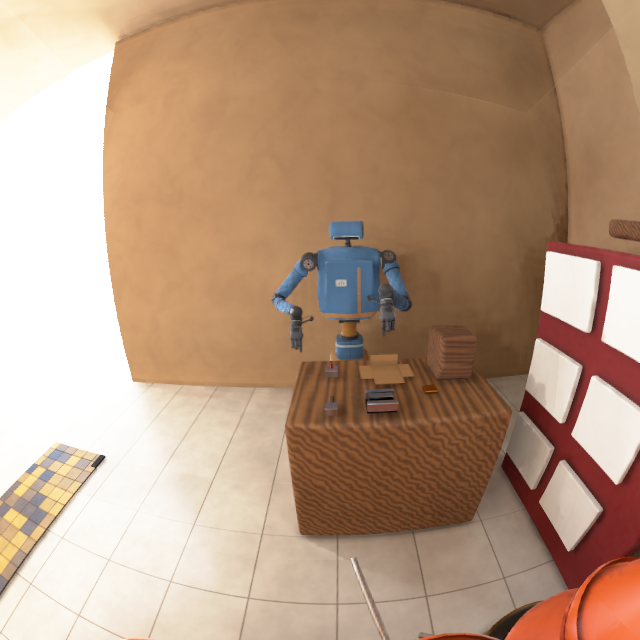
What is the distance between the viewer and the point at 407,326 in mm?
2687

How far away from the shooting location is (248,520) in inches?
55.88

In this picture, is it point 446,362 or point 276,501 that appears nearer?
point 446,362

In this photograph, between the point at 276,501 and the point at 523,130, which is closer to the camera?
the point at 276,501

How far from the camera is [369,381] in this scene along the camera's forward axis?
140.7 cm

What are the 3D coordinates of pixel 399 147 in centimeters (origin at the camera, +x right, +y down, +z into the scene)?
(66.8, -144.9, 223.2)

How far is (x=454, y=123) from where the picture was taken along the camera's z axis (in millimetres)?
2126

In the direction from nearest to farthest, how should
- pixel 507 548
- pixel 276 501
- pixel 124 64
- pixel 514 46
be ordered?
pixel 507 548
pixel 276 501
pixel 514 46
pixel 124 64

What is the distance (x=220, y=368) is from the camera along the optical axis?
2886 mm

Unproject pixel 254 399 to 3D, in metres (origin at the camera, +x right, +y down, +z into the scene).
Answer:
(-0.603, 0.732, 2.711)

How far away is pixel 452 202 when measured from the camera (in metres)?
2.345

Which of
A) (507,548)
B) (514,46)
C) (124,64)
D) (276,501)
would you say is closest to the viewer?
(507,548)

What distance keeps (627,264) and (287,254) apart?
2.341 meters

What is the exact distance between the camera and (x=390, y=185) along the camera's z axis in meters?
2.336

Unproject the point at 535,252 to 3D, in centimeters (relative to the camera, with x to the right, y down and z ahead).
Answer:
(209.7, -65.7, 241.7)

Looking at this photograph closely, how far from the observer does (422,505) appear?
1.226 m

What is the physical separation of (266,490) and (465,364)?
1.353 meters

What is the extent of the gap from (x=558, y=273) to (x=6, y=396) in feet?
17.696

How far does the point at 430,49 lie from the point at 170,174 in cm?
268.6

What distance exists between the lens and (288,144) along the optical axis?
89.11 inches

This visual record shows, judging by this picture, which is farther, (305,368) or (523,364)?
(523,364)

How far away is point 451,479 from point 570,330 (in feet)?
2.889

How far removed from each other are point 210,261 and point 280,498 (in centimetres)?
200.6
